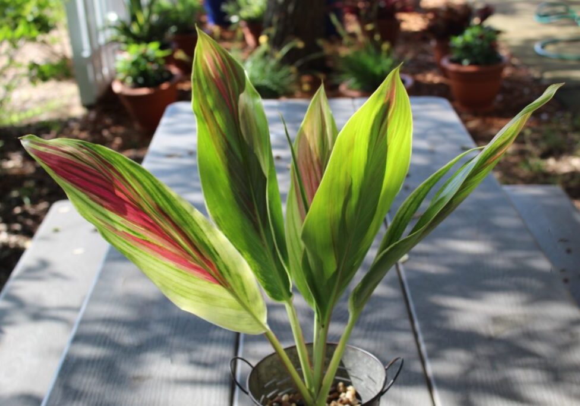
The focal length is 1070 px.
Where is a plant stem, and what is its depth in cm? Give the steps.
Pixel: (300, 345)
Opposite edges: (288, 301), (312, 392)
Span in pixels = sqrt((312 - 288)**2 + (392 - 301)**2) = 94 px
True span ~ 10.3 cm
Depth = focal length * true span / span in pixels = 1070 * 10.3 / 94 = 117.2 cm
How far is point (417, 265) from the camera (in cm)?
148.3
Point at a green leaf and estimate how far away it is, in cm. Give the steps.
Pixel: (239, 166)
Opposite edges: (201, 32), (275, 299)
Span in pixels = sqrt((275 - 201)**2 + (299 - 32)**2) = 277 px
True span ~ 29.4 cm
Depth = focal length * true span / span in pixels = 1070 * 29.4 / 277 = 113.6 cm
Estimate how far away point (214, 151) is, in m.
1.134
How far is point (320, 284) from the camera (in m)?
1.129
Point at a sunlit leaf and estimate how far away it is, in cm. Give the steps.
Pixel: (157, 232)
Opposite edges: (27, 135), (265, 326)
Span in pixels = sqrt((265 - 27)**2 + (326 - 135)**2) = 305 px
True span ~ 31.5 cm
Depth = focal length * true span / span in pixels = 1070 * 31.5 / 305 = 110.5 cm
